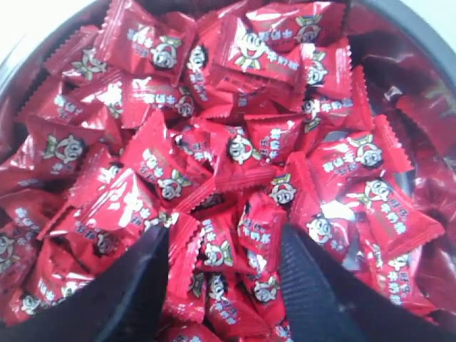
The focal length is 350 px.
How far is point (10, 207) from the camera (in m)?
0.16
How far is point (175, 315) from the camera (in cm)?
15.1
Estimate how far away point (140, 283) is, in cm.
8.4
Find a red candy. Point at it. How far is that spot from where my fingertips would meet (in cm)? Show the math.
Where the fingertips would meet: at (224, 249), depth ≈ 12.0 cm
Red candy: at (140, 43), depth ≈ 15.3 cm
Forward = object depth - fingertip depth = 15.3 - 12.0 = 3.3 cm
Right of the fingertips ≈ -3.7 cm
Down from the fingertips ≈ -8.1 cm
Distance = √(forward² + right² + down²) = √(3.3² + (-3.7)² + (-8.1)²) = 9.5 cm
